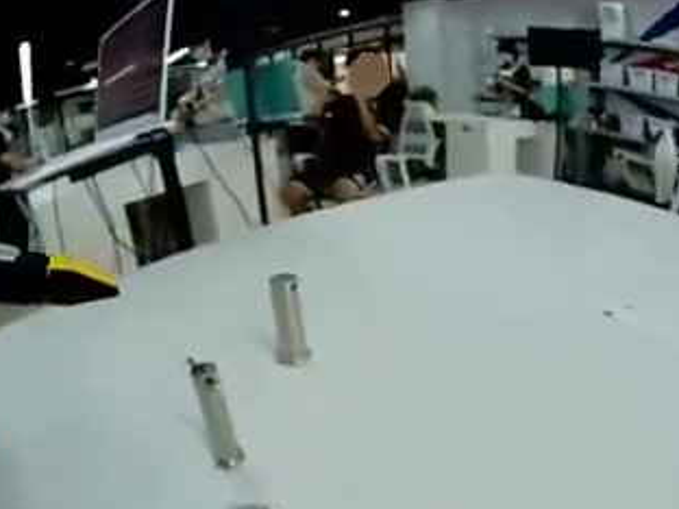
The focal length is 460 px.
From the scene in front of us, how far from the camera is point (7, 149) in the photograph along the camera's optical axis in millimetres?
2720

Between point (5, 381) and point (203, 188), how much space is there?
6.190ft

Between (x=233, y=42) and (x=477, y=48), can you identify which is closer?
(x=233, y=42)

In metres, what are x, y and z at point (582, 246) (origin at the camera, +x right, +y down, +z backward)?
(0.316, -0.026, -0.548)

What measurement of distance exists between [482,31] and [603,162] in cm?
235.2

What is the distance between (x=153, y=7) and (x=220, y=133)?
1.70m

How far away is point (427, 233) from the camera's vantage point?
60.3 centimetres

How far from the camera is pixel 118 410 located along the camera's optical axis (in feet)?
0.93

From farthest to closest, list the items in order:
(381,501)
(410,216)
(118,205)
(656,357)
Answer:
(118,205) > (410,216) > (656,357) > (381,501)

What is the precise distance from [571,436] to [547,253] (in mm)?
330

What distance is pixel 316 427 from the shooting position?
255 mm

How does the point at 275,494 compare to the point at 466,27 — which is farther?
the point at 466,27

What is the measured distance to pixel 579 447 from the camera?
22.1cm

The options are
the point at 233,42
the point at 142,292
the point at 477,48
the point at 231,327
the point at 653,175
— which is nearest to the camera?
the point at 231,327

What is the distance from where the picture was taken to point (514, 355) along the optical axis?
1.034 feet

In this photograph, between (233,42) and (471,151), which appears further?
(471,151)

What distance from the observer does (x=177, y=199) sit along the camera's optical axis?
2.888ft

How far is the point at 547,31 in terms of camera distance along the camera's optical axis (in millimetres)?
3358

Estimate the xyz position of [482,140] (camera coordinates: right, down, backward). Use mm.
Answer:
(1062, -905, -3322)

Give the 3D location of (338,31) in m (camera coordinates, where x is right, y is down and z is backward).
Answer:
(0.017, -2.928, -5.483)

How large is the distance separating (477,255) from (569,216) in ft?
0.93

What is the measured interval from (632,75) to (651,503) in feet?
18.07

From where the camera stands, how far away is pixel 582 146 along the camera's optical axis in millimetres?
4083
